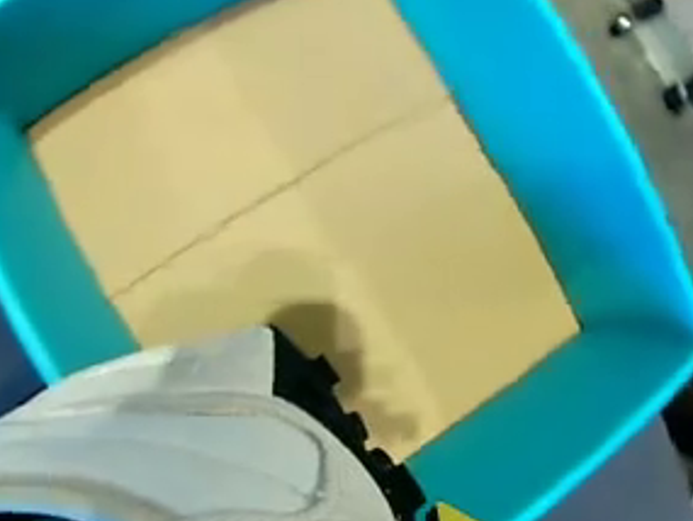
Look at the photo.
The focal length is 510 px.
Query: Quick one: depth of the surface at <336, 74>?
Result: 0.353 m
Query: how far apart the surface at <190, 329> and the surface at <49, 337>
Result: 0.136 m
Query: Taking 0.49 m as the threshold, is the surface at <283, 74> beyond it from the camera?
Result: No
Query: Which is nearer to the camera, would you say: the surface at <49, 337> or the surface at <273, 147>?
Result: The surface at <49, 337>
